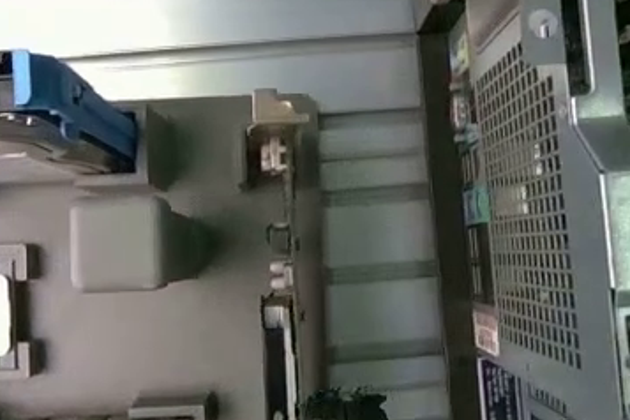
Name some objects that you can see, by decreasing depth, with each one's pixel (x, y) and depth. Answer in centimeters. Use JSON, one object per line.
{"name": "gray plastic block", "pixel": [154, 168], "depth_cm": 32.0}
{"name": "gray plastic block", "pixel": [117, 242], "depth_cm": 20.8}

